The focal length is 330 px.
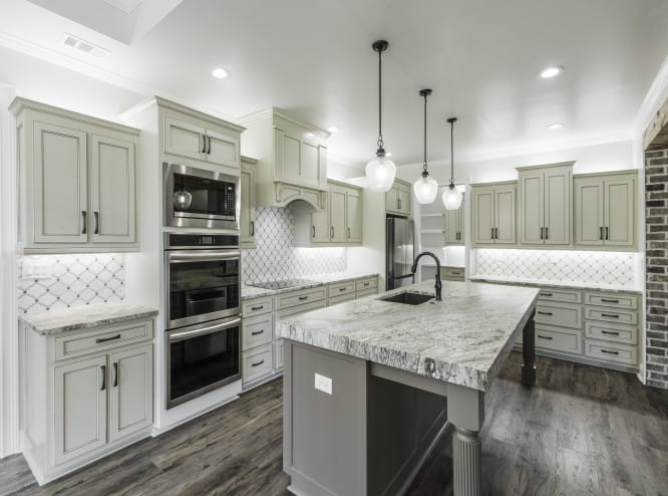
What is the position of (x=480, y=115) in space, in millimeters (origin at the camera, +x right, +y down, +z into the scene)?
(1598, -1434, 3631)

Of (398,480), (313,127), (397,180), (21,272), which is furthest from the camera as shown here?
(397,180)

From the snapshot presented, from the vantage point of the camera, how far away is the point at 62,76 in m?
2.47

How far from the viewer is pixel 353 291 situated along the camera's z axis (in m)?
4.55

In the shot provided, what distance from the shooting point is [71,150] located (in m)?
2.24

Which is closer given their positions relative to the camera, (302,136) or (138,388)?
(138,388)

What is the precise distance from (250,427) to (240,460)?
15.5 inches

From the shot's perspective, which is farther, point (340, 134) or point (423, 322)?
point (340, 134)

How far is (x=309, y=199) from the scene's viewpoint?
3.94 m

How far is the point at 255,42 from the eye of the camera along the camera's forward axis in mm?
2270

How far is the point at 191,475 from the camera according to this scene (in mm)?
2053

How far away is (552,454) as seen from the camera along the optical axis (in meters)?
2.25

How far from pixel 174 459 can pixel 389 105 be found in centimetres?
343

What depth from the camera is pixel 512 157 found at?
4.93 meters

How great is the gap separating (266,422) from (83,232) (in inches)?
76.5

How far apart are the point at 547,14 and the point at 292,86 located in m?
1.89

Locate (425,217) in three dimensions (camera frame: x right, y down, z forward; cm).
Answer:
(153, -51, 556)

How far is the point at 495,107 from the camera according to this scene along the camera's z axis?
3.42 m

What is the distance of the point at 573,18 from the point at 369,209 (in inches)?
129

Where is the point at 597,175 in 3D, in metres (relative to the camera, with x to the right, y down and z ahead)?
(3.19, -0.88, 4.04)

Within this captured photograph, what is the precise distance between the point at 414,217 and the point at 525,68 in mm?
3133

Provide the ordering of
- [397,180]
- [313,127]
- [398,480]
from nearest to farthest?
[398,480] → [313,127] → [397,180]

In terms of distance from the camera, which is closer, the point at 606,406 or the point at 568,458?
the point at 568,458
